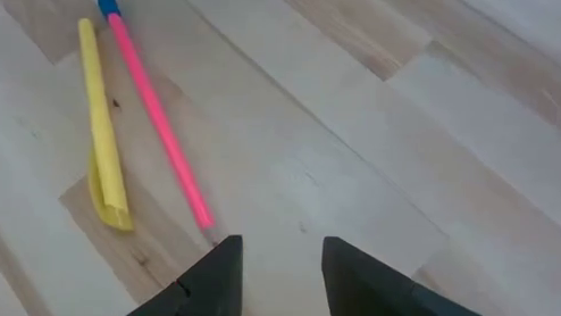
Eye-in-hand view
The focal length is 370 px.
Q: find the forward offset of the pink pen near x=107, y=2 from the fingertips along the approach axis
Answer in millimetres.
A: Approximately 158 millimetres.
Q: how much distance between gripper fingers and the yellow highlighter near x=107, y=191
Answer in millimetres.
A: Approximately 115 millimetres.
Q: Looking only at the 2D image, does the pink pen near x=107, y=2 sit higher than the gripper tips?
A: Yes.
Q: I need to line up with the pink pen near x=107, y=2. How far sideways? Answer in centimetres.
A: Left by 9.9 centimetres.
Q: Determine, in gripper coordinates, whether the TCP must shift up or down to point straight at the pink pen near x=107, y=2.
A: Up.
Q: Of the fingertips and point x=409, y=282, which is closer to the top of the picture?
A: The fingertips.
